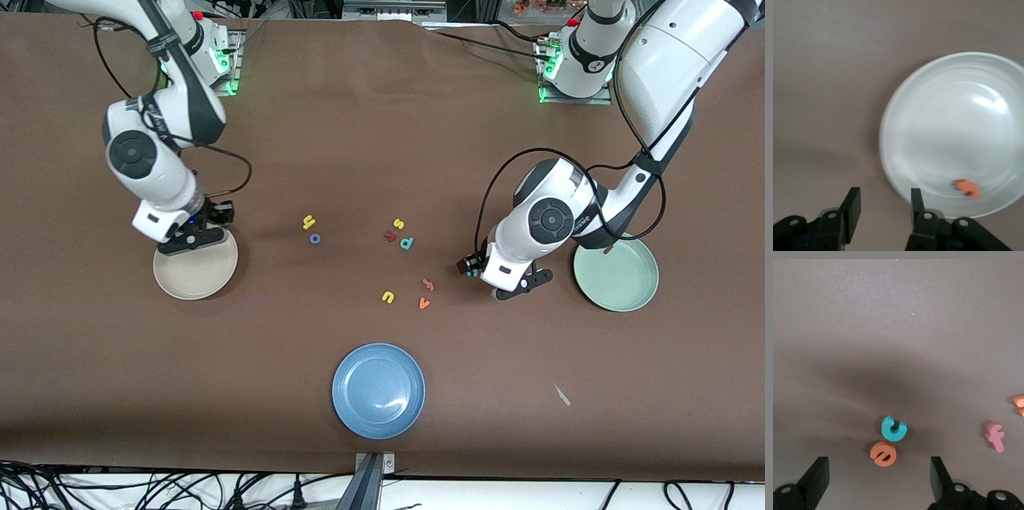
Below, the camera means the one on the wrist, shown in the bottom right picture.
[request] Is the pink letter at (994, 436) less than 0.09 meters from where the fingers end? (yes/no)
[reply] no
